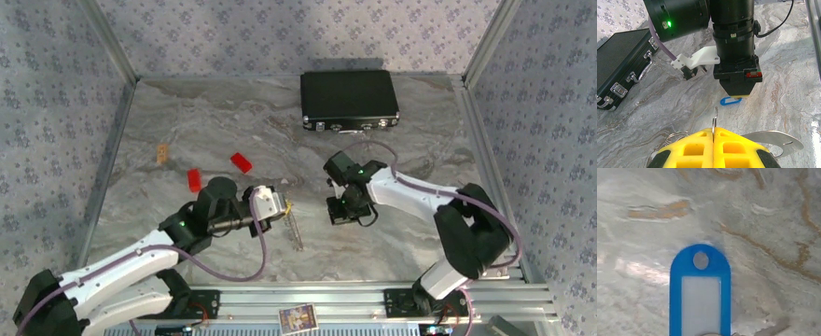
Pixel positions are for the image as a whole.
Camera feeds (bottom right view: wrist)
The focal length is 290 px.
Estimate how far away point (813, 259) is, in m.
0.099
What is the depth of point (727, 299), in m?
0.110
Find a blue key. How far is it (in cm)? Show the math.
Location: (700, 297)
Edges: (669, 307), (730, 307)
Apparent size = 730 − 669 = 61 px
True size ≈ 2.4 cm
Distance = focal length × true size / apparent size = 290 × 2.4 / 61 = 11.4 cm
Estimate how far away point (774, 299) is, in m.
0.107
